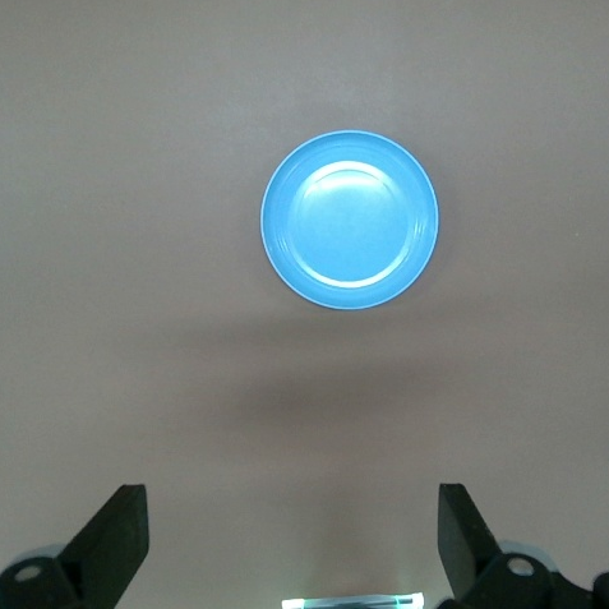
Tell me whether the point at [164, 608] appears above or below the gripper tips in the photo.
below
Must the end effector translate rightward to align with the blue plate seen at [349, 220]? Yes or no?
yes
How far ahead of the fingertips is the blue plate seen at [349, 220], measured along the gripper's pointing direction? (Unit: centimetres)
41.9
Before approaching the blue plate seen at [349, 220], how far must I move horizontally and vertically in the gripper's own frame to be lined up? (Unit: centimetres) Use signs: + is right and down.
(3.7, -12.7)
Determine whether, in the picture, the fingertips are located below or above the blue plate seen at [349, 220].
below
